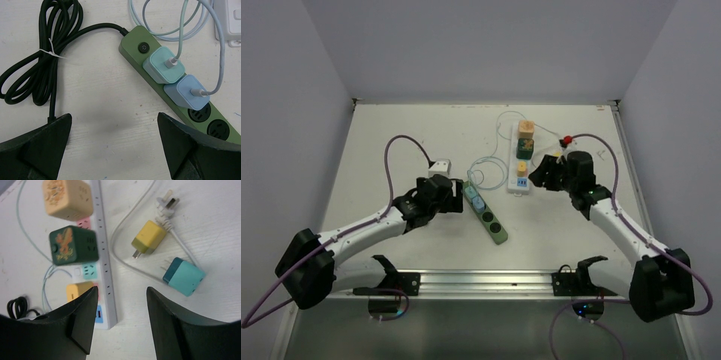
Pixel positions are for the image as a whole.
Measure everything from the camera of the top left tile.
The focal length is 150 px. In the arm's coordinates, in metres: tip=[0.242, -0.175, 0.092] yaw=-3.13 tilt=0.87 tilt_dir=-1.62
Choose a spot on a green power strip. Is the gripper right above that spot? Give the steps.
Green power strip: pixel (132, 35)
Going straight down, the gripper lands at: (113, 108)
Gap right in the picture ≈ 0.024 m
Gap up in the picture ≈ 0.105 m
Picture right, in the arm's axes = (cos(yaw), sin(yaw)) = (cos(-3.13), sin(-3.13)) = (-1.000, -0.012)
Picture up, in the arm's axes = (-sin(yaw), cos(yaw)) = (0.012, -1.000)
Move = gap right * picture right + gap up * picture up = 0.024 * (-1.000, -0.012) + 0.105 * (0.012, -1.000) = (-0.023, -0.105) m
Target = tip + move = (0.242, -0.175) + (-0.023, -0.105) = (0.219, -0.280) m
Length of the move = sqrt((-0.023)^2 + (-0.105)^2) = 0.107 m
Lined up (within 0.02 m)? 0.107 >= 0.02, so no
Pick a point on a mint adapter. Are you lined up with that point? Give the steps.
Mint adapter: pixel (165, 65)
Going straight down, the gripper lands at: (113, 108)
Gap right in the picture ≈ 0.057 m
Gap up in the picture ≈ 0.054 m
Picture right, in the arm's axes = (cos(yaw), sin(yaw)) = (cos(-3.13), sin(-3.13)) = (-1.000, -0.012)
Picture up, in the arm's axes = (-sin(yaw), cos(yaw)) = (0.012, -1.000)
Move = gap right * picture right + gap up * picture up = 0.057 * (-1.000, -0.012) + 0.054 * (0.012, -1.000) = (-0.056, -0.055) m
Target = tip + move = (0.242, -0.175) + (-0.056, -0.055) = (0.186, -0.230) m
Length of the move = sqrt((-0.056)^2 + (-0.055)^2) = 0.078 m
Lined up (within 0.02 m)? 0.078 >= 0.02, so no
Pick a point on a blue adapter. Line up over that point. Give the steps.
Blue adapter: pixel (187, 92)
Going straight down, the gripper lands at: (113, 108)
Gap right in the picture ≈ 0.083 m
Gap up in the picture ≈ 0.025 m
Picture right, in the arm's axes = (cos(yaw), sin(yaw)) = (cos(-3.13), sin(-3.13)) = (-1.000, -0.012)
Picture up, in the arm's axes = (-sin(yaw), cos(yaw)) = (0.012, -1.000)
Move = gap right * picture right + gap up * picture up = 0.083 * (-1.000, -0.012) + 0.025 * (0.012, -1.000) = (-0.083, -0.026) m
Target = tip + move = (0.242, -0.175) + (-0.083, -0.026) = (0.159, -0.201) m
Length of the move = sqrt((-0.083)^2 + (-0.026)^2) = 0.087 m
Lined up to begin with (within 0.02 m)? 0.087 >= 0.02, so no
